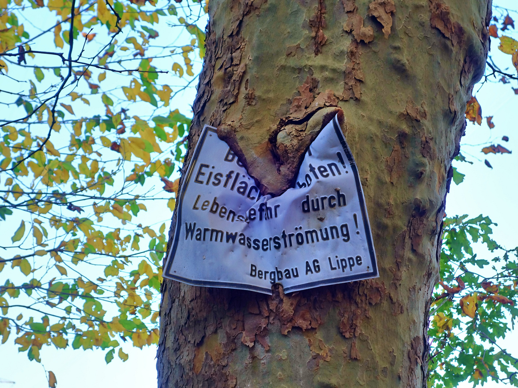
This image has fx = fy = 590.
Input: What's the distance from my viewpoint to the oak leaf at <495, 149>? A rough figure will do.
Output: About 6ft
